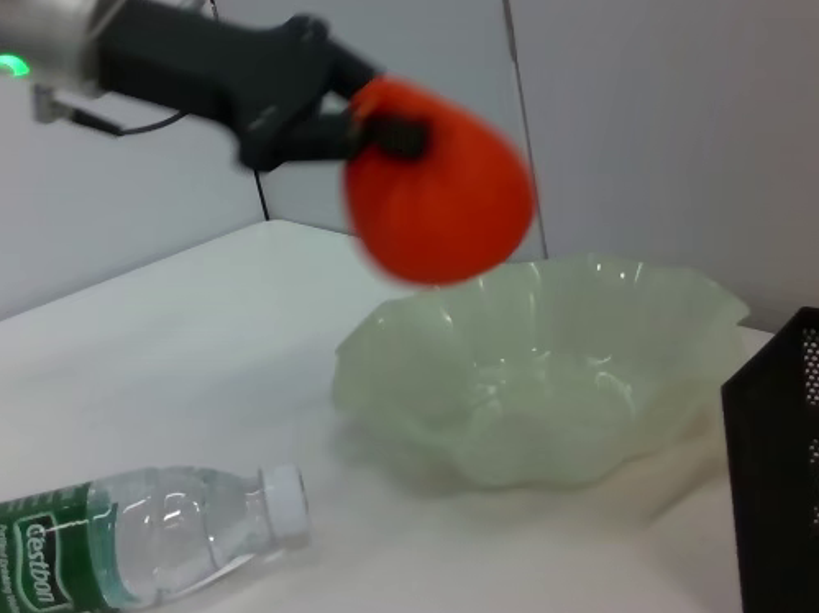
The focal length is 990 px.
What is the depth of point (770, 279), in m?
0.605
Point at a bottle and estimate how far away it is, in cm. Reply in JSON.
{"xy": [18, 567], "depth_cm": 44.0}
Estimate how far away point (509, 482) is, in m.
0.487
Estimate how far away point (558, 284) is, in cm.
61.3
